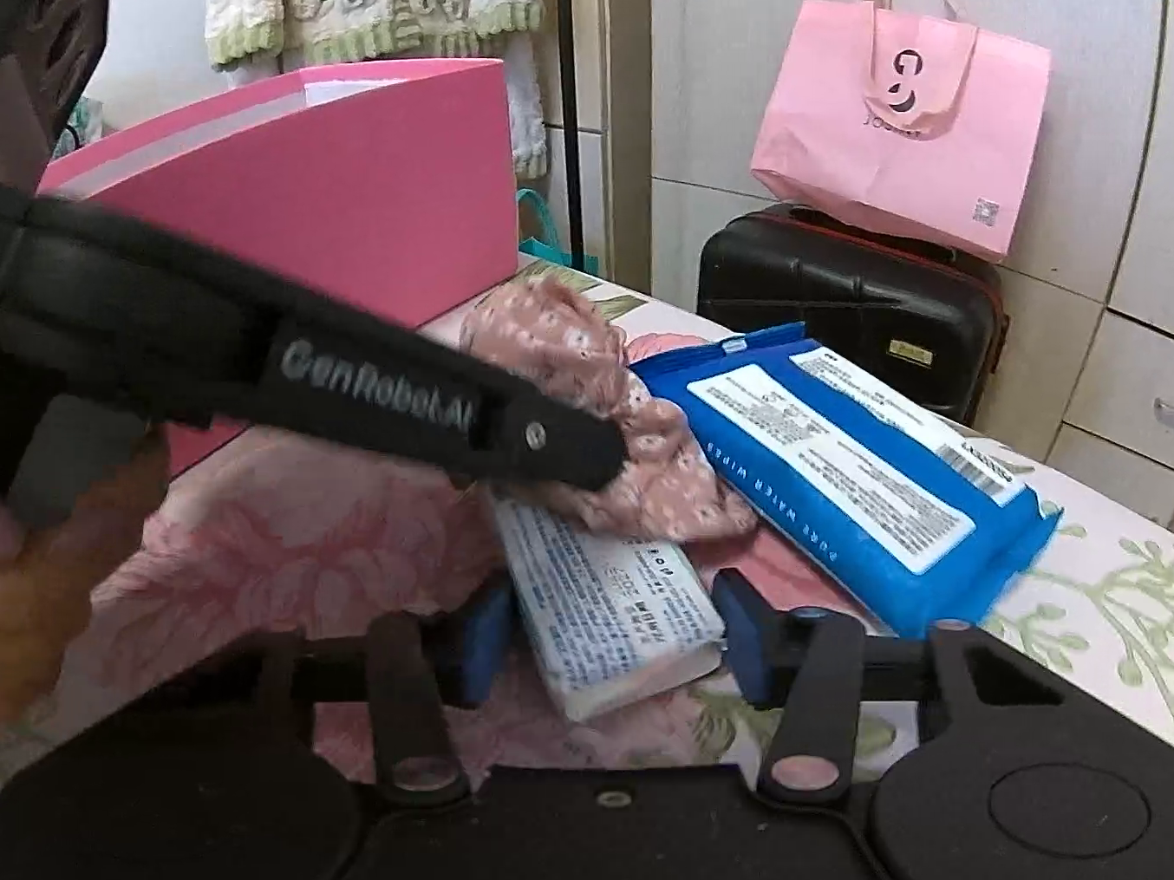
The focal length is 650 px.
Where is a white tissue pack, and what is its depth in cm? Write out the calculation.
Location: (623, 622)
Edge pixels: (521, 614), (684, 555)
Apparent span = sqrt((684 - 521)**2 + (614 - 555)**2) = 173 px
True span ~ 3.6 cm
Depth = focal length * true span / apparent span = 650 * 3.6 / 173 = 13.5 cm
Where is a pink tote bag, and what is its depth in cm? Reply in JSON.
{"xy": [903, 126], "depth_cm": 58.9}
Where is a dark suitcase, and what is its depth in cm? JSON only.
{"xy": [916, 313], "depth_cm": 60.5}
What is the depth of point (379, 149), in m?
0.22
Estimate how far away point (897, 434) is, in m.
0.18
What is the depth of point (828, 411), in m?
0.19
